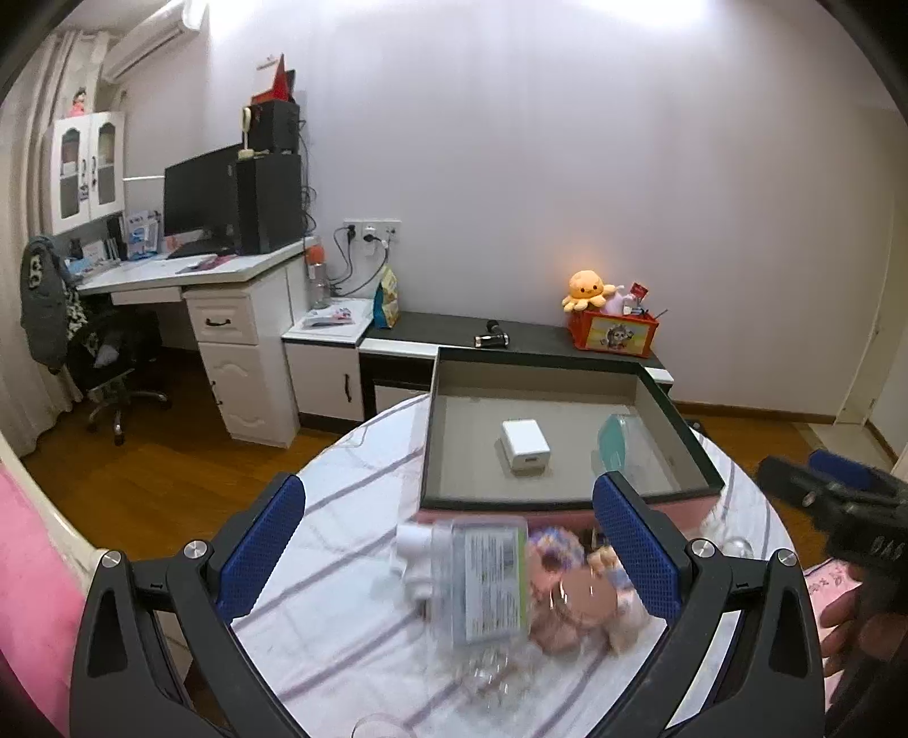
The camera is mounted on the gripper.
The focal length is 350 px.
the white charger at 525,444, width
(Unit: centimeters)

4.5

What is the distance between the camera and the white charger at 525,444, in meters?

0.335

